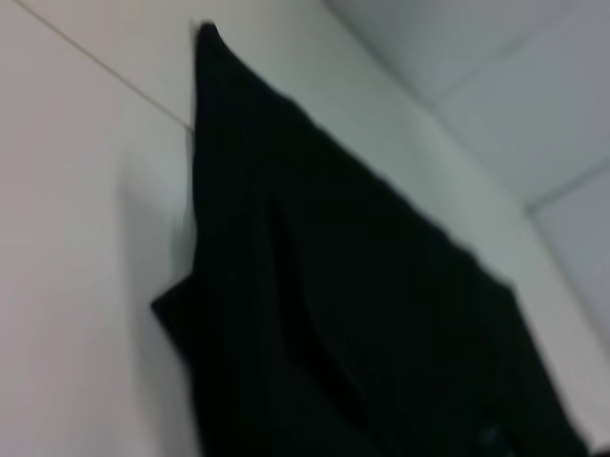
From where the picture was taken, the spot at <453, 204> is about 0.776 m away.
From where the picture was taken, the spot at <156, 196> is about 0.299 m away.
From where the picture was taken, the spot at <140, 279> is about 0.258 m away.
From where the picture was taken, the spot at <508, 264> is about 0.824 m away.
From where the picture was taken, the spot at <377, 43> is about 0.944 m away.
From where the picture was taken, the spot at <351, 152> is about 0.568 m away.
